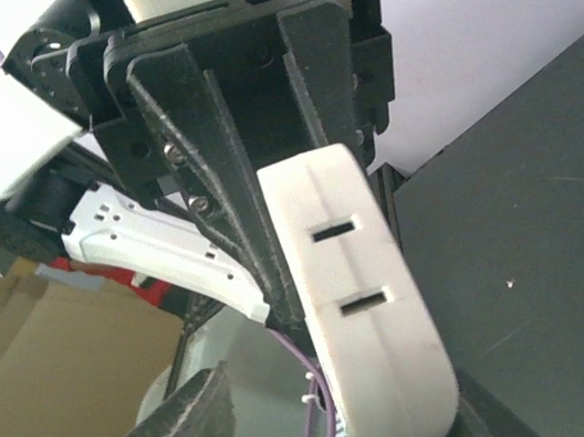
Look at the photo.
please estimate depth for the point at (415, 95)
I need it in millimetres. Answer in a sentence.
Along the camera's viewing axis, the point at (415, 95) is 682 mm out.
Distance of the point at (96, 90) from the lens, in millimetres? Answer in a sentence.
The camera sees the point at (96, 90) at a depth of 161 mm.
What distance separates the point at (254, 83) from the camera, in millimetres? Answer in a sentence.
The depth of the point at (254, 83) is 158 mm.
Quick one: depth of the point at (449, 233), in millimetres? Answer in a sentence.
From the viewpoint of this photo, the point at (449, 233) is 551 mm away.
